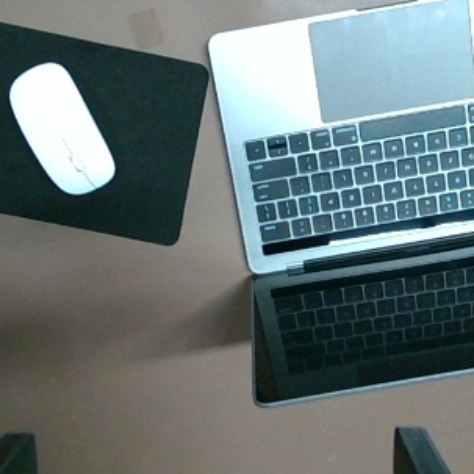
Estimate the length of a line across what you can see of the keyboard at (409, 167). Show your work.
Real size ~ 9.4 cm
Endpoints: (400, 114), (418, 219)
Size in the image = sqrt((418 - 400)**2 + (219 - 114)**2) = 107 px
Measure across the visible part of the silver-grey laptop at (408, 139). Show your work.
Real size ~ 21.0 cm
Endpoints: (386, 7), (427, 246)
Size in the image = sqrt((427 - 386)**2 + (246 - 7)**2) = 242 px
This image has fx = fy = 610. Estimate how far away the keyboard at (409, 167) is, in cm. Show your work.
Depth = focal length * real size / size in the image = 610 * 9.4 / 107 = 53.6 cm
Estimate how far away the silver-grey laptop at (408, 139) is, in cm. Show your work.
Depth = focal length * real size / size in the image = 610 * 21.0 / 242 = 52.9 cm
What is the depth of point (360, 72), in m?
0.509
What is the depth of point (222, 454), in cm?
58.9
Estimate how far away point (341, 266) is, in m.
0.536
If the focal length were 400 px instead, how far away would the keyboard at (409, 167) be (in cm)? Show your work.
Depth = focal length * real size / size in the image = 400 * 9.4 / 107 = 35.1 cm
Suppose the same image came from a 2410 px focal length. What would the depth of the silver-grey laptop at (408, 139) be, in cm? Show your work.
Depth = focal length * real size / size in the image = 2410 * 21.0 / 242 = 209.1 cm
